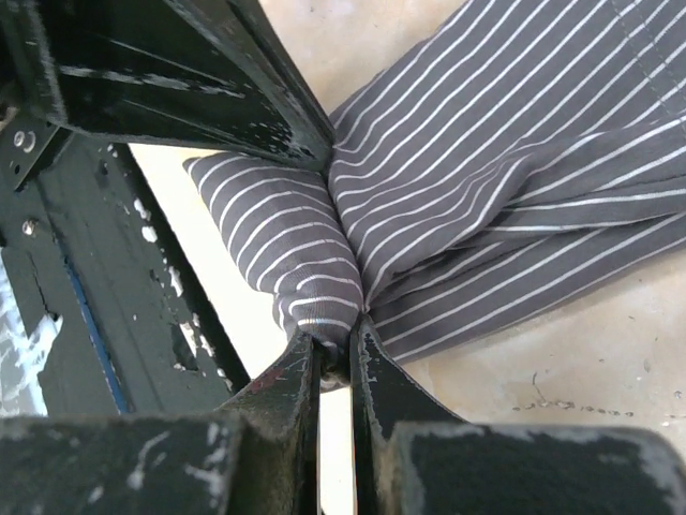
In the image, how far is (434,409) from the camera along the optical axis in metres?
0.078

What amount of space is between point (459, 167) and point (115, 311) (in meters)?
0.190

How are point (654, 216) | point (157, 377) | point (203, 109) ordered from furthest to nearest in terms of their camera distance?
point (157, 377)
point (203, 109)
point (654, 216)

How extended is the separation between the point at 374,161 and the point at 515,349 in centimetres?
7.7

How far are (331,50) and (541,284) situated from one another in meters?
0.127

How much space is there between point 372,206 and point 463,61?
0.183 feet

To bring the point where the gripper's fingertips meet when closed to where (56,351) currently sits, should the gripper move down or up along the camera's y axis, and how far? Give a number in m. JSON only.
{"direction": "down", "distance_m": 0.030}

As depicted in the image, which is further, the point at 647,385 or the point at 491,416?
the point at 491,416

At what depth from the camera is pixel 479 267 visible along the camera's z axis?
14.1 cm

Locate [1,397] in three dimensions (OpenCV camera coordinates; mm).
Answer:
(-205, 84, 280)

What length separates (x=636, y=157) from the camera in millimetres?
117

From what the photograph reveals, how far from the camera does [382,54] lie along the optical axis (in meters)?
0.180

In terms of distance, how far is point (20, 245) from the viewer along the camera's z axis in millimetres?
287

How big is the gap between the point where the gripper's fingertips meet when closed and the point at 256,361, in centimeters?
6.2

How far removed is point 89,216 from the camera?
10.33 inches

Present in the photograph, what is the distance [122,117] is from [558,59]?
0.133 meters

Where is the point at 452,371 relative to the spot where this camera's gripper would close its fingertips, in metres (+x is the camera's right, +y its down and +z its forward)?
(0.037, 0.016, 0.004)

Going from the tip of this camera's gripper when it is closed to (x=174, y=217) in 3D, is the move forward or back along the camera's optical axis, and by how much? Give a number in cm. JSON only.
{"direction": "forward", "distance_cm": 8.1}

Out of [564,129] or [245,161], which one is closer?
[564,129]

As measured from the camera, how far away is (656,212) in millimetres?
117

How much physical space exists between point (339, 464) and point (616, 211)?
0.125 metres

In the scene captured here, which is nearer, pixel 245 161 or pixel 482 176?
pixel 482 176

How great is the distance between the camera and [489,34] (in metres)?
0.146

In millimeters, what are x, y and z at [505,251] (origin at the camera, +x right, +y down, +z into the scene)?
(48, -2, 137)

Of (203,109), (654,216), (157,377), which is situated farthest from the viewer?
(157,377)

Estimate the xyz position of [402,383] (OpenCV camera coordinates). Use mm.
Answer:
(12, 25, 90)

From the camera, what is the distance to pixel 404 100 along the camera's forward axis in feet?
0.516
